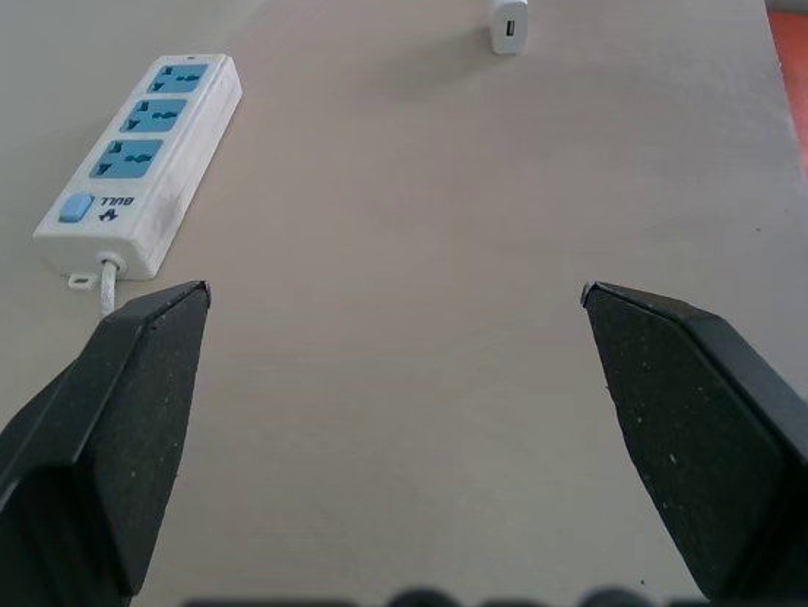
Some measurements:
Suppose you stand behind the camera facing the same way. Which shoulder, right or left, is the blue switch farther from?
right
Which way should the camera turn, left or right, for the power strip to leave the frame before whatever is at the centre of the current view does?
right
